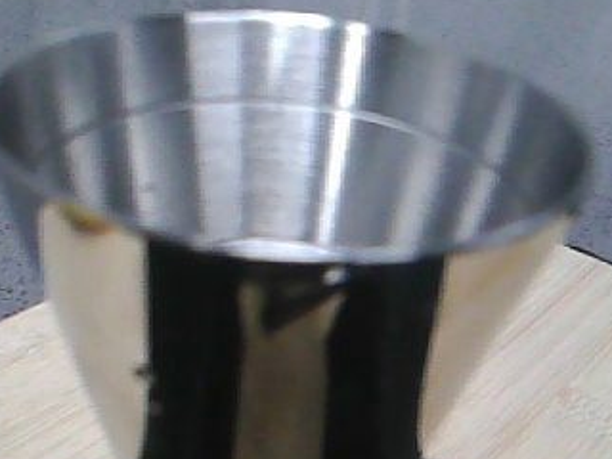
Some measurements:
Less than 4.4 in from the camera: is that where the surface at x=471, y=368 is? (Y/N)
Y.
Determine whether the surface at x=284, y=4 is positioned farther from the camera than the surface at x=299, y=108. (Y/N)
Y.
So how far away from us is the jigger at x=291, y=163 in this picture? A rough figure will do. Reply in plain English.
It's 4 in away.
